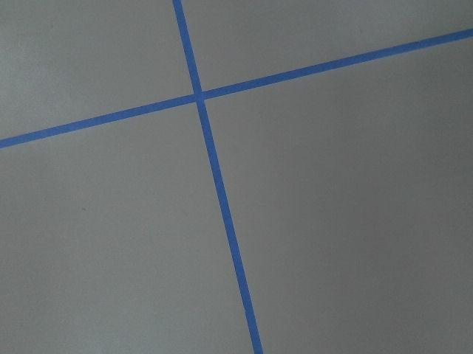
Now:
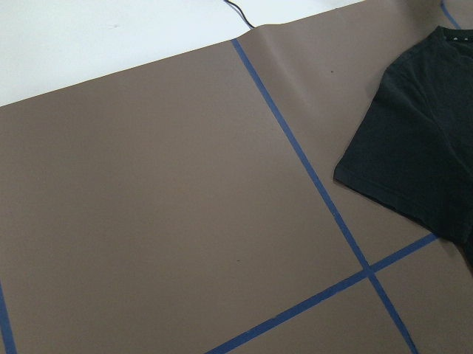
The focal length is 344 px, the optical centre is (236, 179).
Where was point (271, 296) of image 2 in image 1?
[420, 24]
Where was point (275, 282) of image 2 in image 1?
[426, 12]
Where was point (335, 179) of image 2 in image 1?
out of view
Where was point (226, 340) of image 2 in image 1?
[369, 52]
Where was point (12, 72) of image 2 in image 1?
out of view
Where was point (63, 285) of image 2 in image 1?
out of view
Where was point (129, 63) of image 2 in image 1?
out of view
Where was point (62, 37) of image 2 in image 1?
out of view
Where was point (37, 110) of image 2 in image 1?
out of view
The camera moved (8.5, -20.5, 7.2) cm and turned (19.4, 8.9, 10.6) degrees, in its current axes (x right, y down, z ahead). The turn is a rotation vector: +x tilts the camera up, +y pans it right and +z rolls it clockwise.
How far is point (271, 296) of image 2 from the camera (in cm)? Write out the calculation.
Same point in image 1: (420, 24)
Lens distortion: small
Corrected for the turn = (420, 24) rotated by (-19.4, -8.9, -10.6) degrees = (326, 133)
Shift in y = 133 - 296 = -163 px
Pixels from centre = 133 - 179 = -46 px
Depth = (focal length × move down - pixels from centre × move ahead) / shift = (344 × (-20.5) - (-46) × 7.2) / (-163) = (-7052 - (-331.2)) / (-163) = -6720.8 / (-163) = 41.2 cm
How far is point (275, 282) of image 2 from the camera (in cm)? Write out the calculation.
Same point in image 1: (426, 12)
Lens distortion: small
Corrected for the turn = (426, 12) rotated by (-19.4, -8.9, -10.6) degrees = (328, 123)
Shift in y = 123 - 282 = -159 px
Pixels from centre = 123 - 179 = -56 px
Depth = (focal length × move down - pixels from centre × move ahead) / shift = (344 × (-20.5) - (-56) × 7.2) / (-159) = (-7052 - (-403.2)) / (-159) = -6648.8 / (-159) = 41.8 cm
